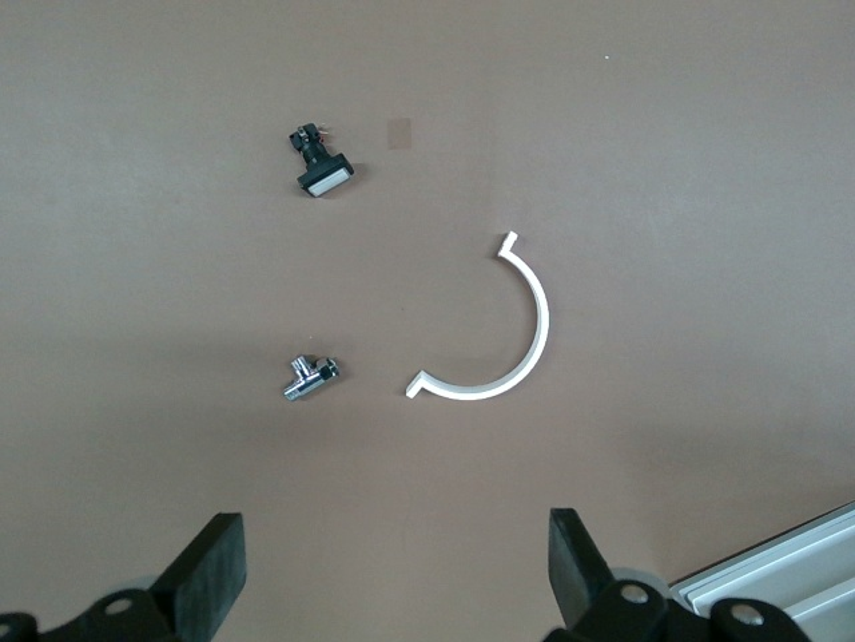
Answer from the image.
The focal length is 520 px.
Which object has less sideways clearance from the picture's left border, the white curved strip at pixel (536, 344) or the small metal fitting at pixel (309, 377)?
A: the small metal fitting B: the white curved strip

A

If motion from the small metal fitting at pixel (309, 377)'s position to the white curved strip at pixel (536, 344)'s position continued one more equal step, would it end up to the right or left of the white curved strip at pixel (536, 344)?
A: right B: left

A

